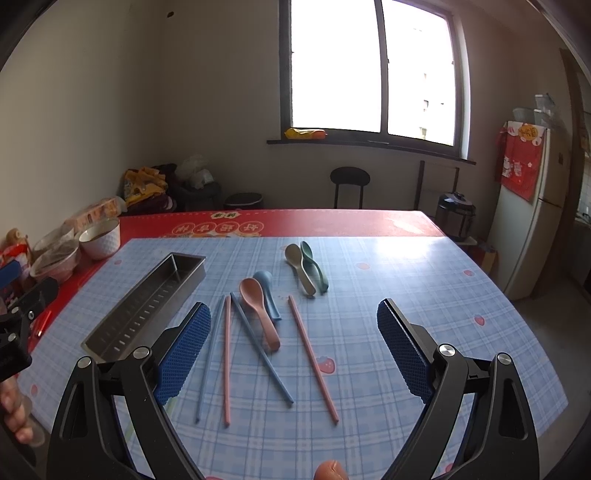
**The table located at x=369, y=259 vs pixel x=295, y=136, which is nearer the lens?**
That would be the table located at x=369, y=259.

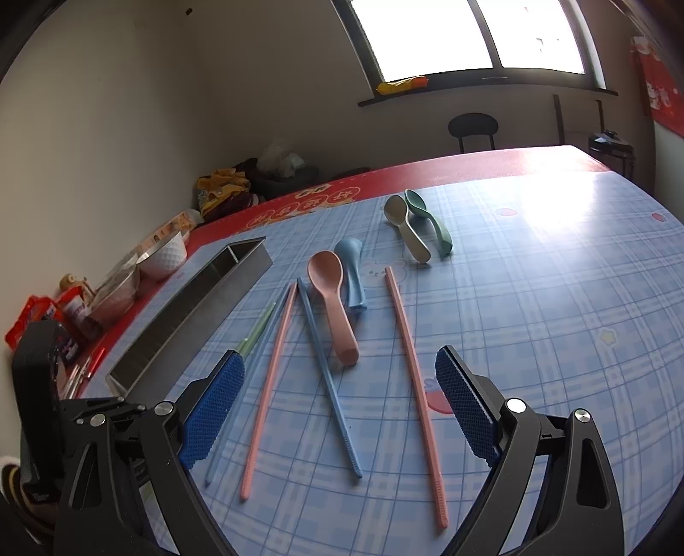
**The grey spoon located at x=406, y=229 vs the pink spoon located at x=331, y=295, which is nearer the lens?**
That would be the pink spoon.

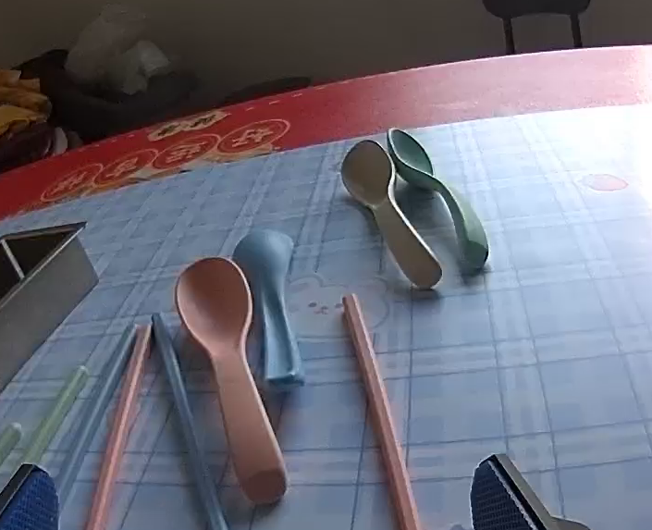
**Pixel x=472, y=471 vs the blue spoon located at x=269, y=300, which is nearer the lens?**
That would be pixel x=472, y=471.

